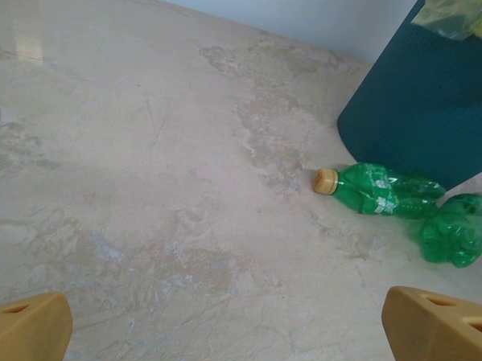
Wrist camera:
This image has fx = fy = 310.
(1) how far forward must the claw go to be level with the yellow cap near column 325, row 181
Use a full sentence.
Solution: The along-axis distance from the fingertips to the yellow cap near column 325, row 181 works out to 0.265 m.
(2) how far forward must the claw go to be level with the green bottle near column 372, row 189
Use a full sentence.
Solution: The along-axis distance from the fingertips to the green bottle near column 372, row 189 works out to 0.262 m.
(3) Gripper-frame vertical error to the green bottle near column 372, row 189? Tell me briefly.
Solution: Shift 0.089 m down.
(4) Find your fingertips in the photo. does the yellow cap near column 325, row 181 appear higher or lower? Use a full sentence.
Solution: In the photo, the yellow cap near column 325, row 181 appears higher than the fingertips.
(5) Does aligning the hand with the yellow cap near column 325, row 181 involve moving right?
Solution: Yes.
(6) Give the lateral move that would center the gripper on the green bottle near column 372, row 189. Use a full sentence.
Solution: The lateral shift required before the jaws line up with the green bottle near column 372, row 189 is 0.175 m right.
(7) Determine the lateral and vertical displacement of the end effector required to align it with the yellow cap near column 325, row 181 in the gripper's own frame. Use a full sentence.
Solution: It's 0.119 m right and 0.080 m down in the gripper's frame.
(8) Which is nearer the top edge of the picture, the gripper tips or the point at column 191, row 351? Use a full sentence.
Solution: The gripper tips are closer to the top edge than the point at column 191, row 351.
